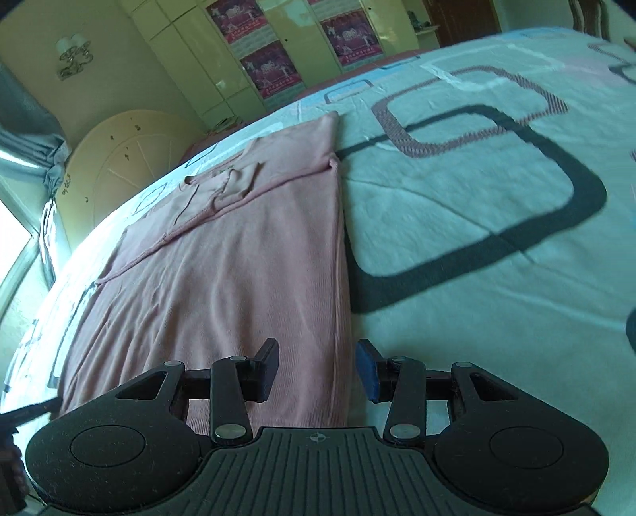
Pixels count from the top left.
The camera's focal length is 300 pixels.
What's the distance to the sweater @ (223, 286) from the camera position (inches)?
10.7 inches
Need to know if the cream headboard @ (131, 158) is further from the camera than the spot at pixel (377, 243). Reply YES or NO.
YES
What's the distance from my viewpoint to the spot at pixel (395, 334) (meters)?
0.175 meters
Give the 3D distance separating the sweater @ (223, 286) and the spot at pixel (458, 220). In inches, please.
8.4 inches
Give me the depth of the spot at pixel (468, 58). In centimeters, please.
36.4 centimeters
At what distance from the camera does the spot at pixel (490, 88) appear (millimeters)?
290 millimeters
